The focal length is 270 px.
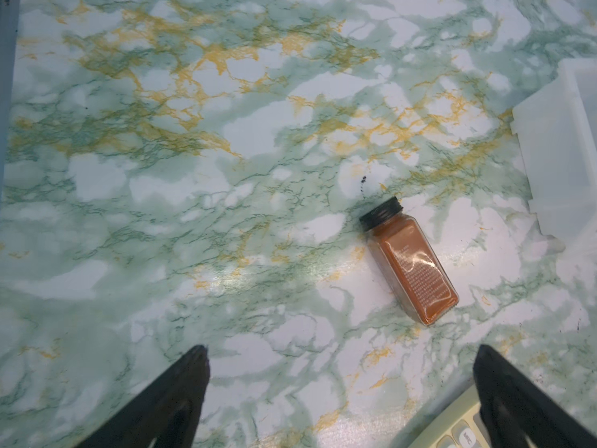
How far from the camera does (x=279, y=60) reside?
287mm

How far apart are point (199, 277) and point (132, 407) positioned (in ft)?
0.646

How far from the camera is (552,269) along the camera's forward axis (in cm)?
27.5

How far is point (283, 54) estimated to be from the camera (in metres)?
0.288

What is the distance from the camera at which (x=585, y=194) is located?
0.699 feet

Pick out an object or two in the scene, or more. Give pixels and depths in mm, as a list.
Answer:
- brown spice bottle [414, 263]: 228 mm
- bin [557, 166]: 239 mm

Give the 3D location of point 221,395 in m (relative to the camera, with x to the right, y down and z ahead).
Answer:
(-0.063, 0.137, 0.259)

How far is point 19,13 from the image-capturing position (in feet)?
0.927

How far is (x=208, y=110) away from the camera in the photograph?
0.919 feet

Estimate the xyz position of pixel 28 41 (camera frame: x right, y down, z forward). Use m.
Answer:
(-0.245, -0.158, 0.280)

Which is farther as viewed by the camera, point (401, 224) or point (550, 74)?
point (550, 74)

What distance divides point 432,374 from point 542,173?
0.231 meters

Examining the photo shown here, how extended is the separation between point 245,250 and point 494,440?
0.222 meters

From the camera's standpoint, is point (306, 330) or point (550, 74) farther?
point (550, 74)

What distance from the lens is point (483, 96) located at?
291 millimetres

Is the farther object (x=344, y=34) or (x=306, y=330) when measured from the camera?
(x=344, y=34)

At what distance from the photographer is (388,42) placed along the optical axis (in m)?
0.294

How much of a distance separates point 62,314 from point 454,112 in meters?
0.420
